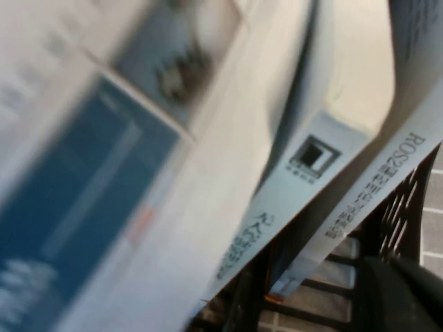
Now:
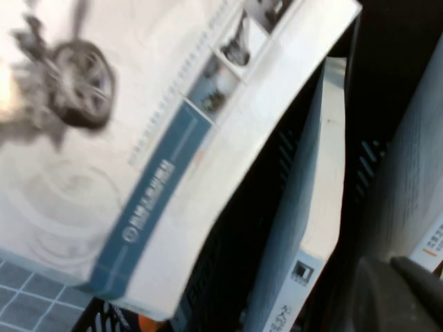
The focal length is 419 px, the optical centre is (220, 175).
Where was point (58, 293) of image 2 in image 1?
out of view
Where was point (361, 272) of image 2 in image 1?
on the gripper
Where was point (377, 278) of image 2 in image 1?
on the gripper
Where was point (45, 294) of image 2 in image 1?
out of view
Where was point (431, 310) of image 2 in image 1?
on the gripper
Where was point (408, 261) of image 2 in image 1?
on the gripper
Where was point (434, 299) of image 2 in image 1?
on the gripper
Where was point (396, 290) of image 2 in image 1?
on the gripper
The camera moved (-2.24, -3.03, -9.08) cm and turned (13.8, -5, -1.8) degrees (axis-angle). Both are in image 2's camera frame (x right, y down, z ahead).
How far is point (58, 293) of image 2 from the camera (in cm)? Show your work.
Match in image 1: out of view, so can't triangulate
Depth by eye: about 47.5 cm
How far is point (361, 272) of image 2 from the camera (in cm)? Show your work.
Match in image 1: it moves with the camera, so can't triangulate
Depth by eye: about 11.1 cm
